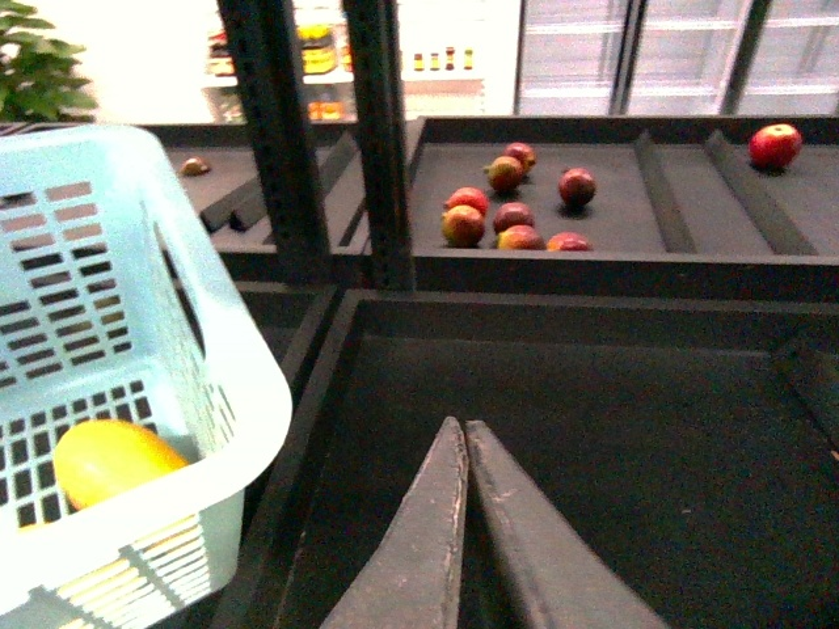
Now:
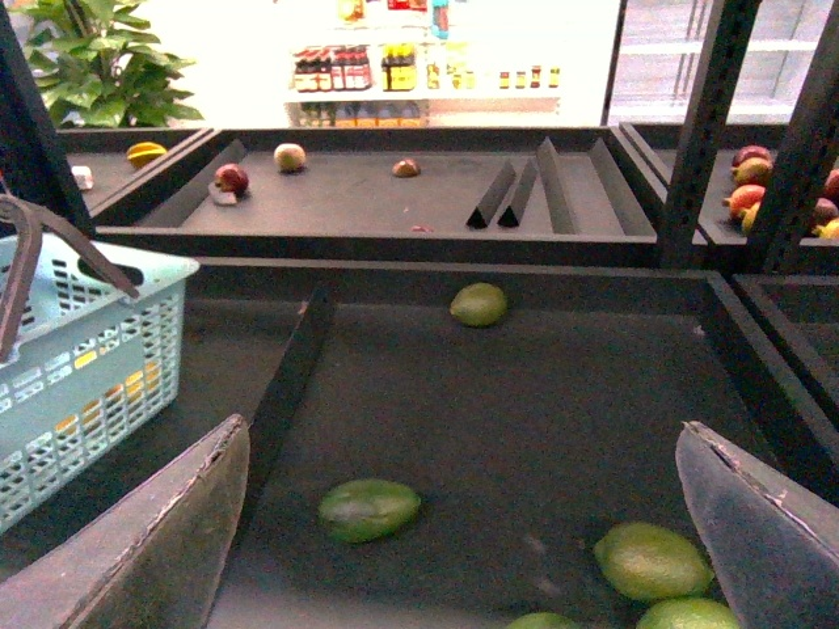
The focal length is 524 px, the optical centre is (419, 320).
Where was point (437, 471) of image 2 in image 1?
hidden
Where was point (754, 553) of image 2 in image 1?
on the gripper
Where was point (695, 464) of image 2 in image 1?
on the gripper
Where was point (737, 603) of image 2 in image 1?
on the gripper
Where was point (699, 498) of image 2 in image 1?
on the gripper
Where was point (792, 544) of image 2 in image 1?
on the gripper
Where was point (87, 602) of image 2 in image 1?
on the gripper
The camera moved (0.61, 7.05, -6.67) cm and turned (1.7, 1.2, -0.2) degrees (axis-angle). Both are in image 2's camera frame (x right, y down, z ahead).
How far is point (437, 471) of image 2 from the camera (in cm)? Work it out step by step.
In image 1: hidden, so can't triangulate
Depth by eye: about 59.5 cm
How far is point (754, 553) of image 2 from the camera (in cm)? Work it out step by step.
In image 1: it moves with the camera, so can't triangulate
Depth by eye: about 8.0 cm
